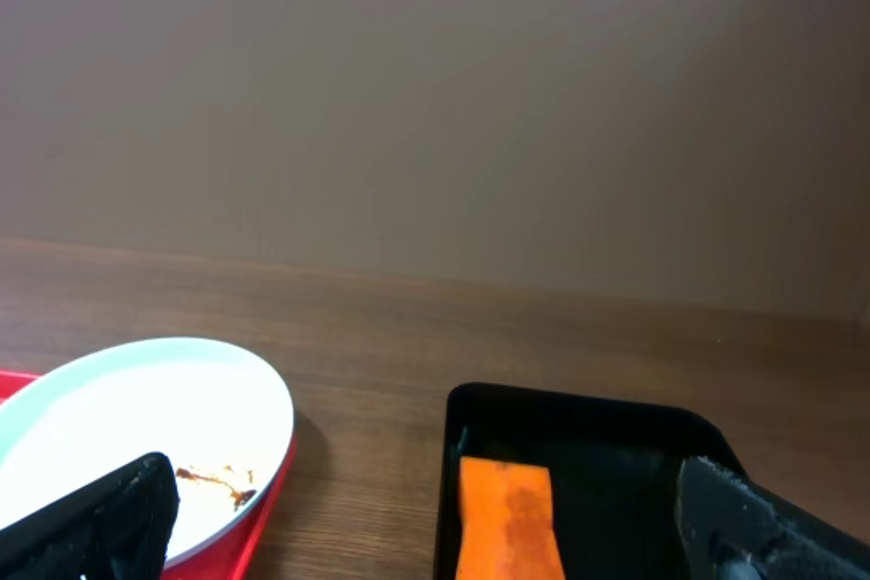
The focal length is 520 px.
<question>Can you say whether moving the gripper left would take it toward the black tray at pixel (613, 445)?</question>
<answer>No.</answer>
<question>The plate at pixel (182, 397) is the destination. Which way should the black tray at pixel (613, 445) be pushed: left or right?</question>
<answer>Left.</answer>
